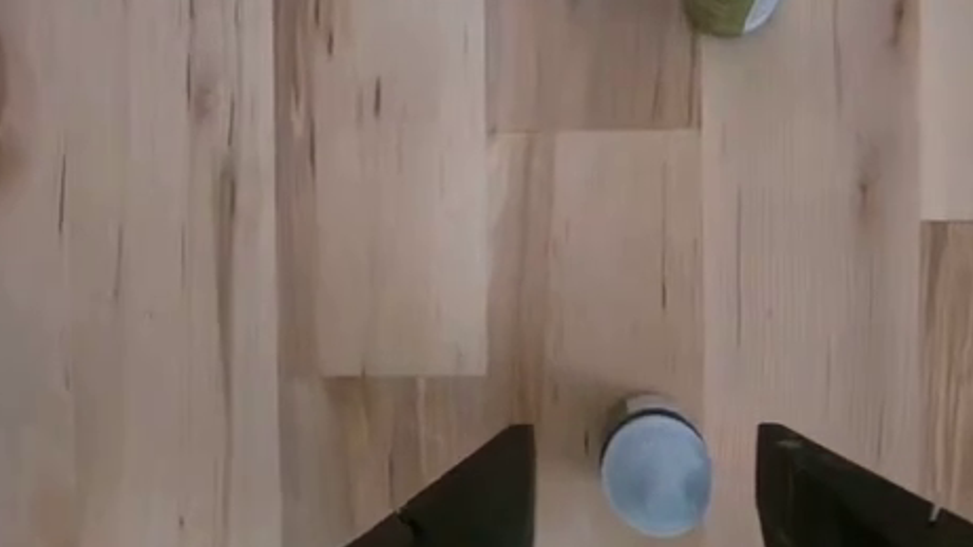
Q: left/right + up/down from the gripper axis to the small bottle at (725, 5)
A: 16 millimeters to the right, then 68 millimeters up
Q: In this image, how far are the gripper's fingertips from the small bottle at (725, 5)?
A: 82 millimeters
